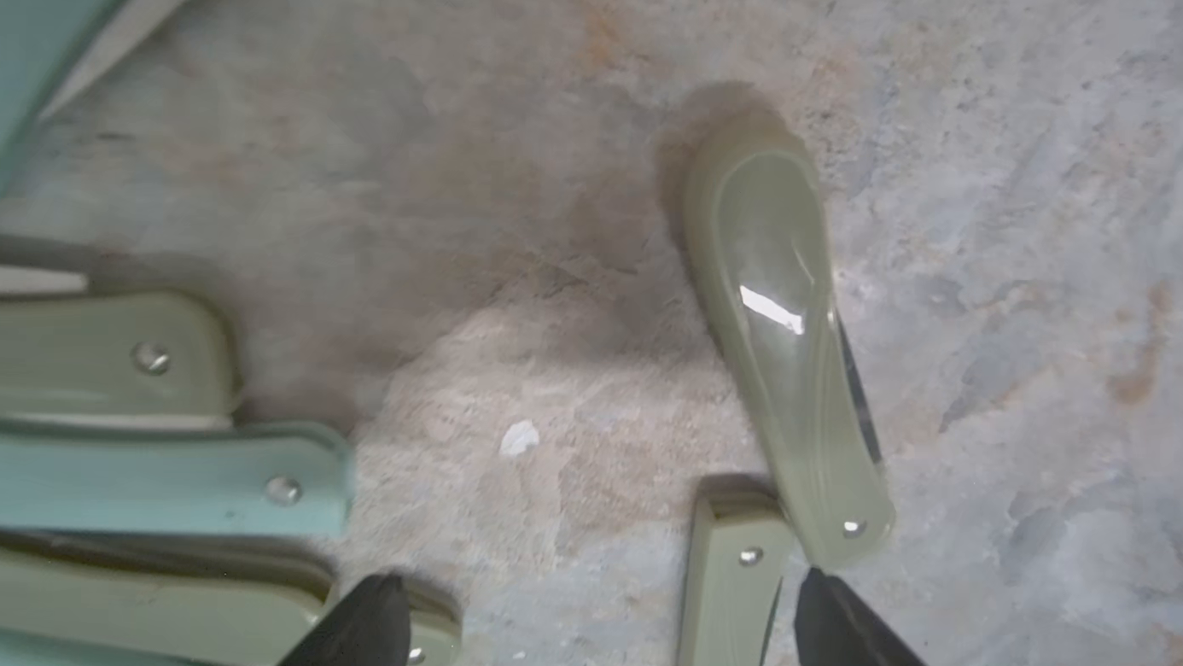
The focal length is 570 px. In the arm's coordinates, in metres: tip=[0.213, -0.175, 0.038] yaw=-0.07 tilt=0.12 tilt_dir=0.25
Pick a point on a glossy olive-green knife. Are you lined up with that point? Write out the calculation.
Glossy olive-green knife: at (774, 337)
Going straight down, the gripper lands at: (592, 464)
Gap right in the image ≈ 0.034 m
Gap up in the image ≈ 0.030 m
Image right, in the arm's axes = (cos(yaw), sin(yaw)) = (cos(-0.07), sin(-0.07)) = (0.998, -0.070)
Image up, in the arm's axes = (-sin(yaw), cos(yaw)) = (0.070, 0.998)
Move = gap right × image right + gap up × image up = 0.034 × (0.998, -0.070) + 0.030 × (0.070, 0.998) = (0.036, 0.028) m
Target = tip + move = (0.213, -0.175) + (0.036, 0.028) = (0.249, -0.147) m
Length of the move = √(0.036² + 0.028²) = 0.046 m
Lined up (within 0.02 m)? 0.046 ≥ 0.02, so no
